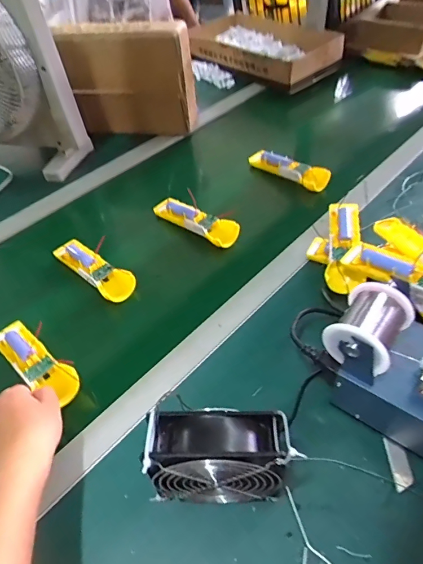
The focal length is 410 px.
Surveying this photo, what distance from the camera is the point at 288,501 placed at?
404 mm

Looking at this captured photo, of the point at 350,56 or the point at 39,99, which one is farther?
the point at 350,56

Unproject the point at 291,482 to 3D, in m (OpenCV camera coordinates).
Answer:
(0.081, 0.205, 0.418)

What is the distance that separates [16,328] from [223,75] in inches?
34.43

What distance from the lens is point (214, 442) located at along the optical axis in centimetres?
34.1

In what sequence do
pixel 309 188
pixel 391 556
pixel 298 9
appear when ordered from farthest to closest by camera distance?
pixel 298 9, pixel 309 188, pixel 391 556

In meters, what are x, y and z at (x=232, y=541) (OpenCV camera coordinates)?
(0.020, 0.247, 0.389)

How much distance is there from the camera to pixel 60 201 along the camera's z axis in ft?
2.468

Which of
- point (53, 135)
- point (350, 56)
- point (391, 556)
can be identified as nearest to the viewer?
point (391, 556)

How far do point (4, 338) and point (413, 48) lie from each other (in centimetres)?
115.9

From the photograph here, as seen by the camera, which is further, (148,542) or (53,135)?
(53,135)

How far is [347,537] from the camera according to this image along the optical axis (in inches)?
15.12

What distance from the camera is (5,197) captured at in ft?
2.681

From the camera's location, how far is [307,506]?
1.323 feet

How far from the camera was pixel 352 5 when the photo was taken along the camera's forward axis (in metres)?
1.144

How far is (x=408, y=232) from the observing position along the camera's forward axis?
0.543 metres

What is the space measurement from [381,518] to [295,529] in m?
0.084

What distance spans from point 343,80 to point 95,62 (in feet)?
2.460

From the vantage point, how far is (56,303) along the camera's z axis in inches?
33.23

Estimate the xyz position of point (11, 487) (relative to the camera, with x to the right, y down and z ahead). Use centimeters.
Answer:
(-17.1, 17.6, 35.0)

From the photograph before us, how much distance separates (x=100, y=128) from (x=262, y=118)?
423mm

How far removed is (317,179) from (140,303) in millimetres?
407

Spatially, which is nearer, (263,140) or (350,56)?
(263,140)
